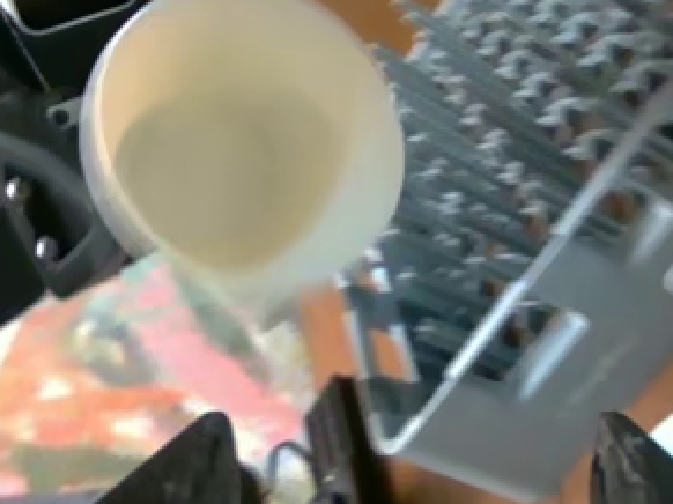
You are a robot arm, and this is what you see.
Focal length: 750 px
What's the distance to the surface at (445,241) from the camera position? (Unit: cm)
~55.6 centimetres

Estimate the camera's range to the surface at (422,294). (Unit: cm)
~53.0 centimetres

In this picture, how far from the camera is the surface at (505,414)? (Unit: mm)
~396 millimetres

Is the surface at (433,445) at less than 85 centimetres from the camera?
yep

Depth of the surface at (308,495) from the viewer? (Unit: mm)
~636 millimetres

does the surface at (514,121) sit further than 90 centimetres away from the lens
nope

